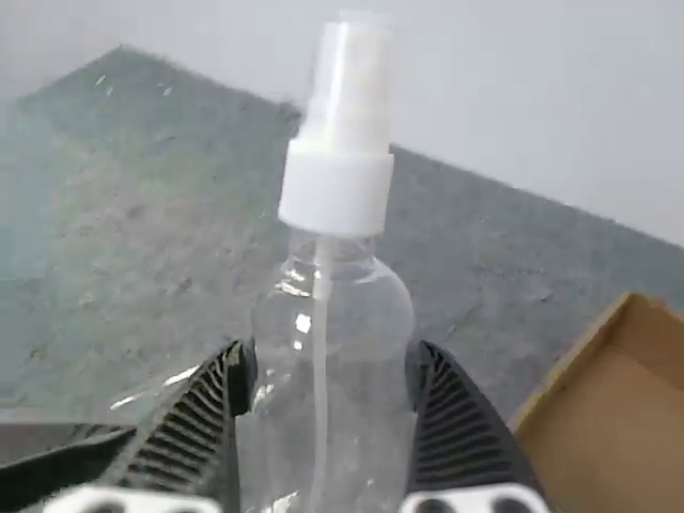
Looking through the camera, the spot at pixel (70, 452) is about 13.7cm away.
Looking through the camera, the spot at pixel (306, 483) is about 13.1cm away.
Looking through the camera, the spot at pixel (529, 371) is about 39.2cm away.
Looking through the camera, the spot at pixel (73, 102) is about 63.6cm away.
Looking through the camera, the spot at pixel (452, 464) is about 8.5cm away.
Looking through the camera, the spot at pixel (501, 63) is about 50.0cm away.
